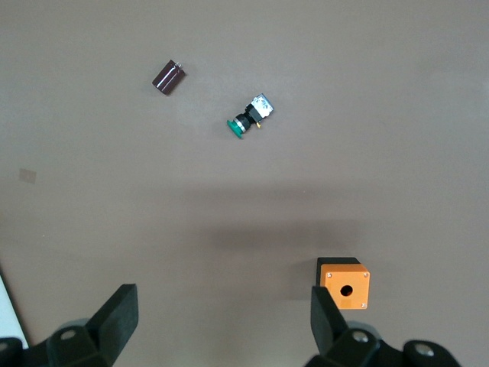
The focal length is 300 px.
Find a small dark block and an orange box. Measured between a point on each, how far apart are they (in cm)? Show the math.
Small dark block: at (168, 76), depth ≈ 48.9 cm
Orange box: at (345, 284), depth ≈ 51.3 cm
Difference across the image ≈ 46.6 cm
Depth difference = 51.3 - 48.9 = 2.4 cm
Distance = √(difference across the image² + depth difference²) = √(46.6² + 2.4²) = 46.7 cm
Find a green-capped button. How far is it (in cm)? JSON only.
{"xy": [249, 120], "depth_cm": 50.3}
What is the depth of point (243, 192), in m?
0.546
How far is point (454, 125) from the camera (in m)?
0.525
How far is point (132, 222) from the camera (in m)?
0.555
